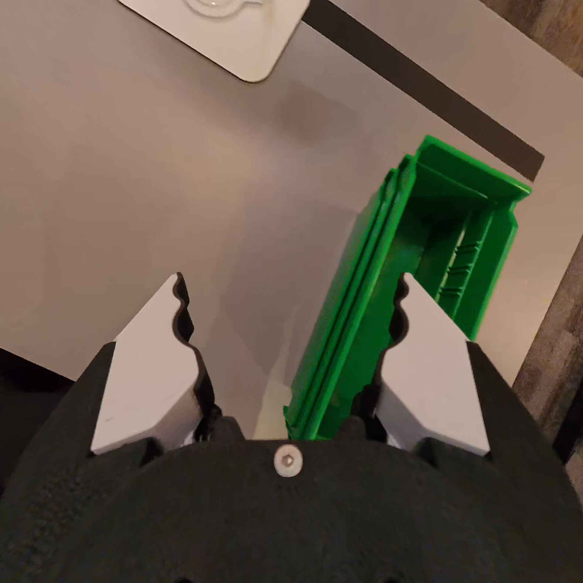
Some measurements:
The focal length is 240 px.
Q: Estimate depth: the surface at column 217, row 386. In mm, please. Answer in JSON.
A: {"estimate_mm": 332}
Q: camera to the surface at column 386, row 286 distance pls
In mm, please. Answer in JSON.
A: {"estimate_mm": 324}
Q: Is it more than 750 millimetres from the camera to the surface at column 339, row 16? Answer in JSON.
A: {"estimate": false}
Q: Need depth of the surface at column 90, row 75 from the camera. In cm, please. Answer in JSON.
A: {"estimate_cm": 31.2}
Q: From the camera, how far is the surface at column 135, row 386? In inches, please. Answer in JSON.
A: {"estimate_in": 2.7}
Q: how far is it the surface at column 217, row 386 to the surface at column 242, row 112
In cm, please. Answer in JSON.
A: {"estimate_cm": 37.6}
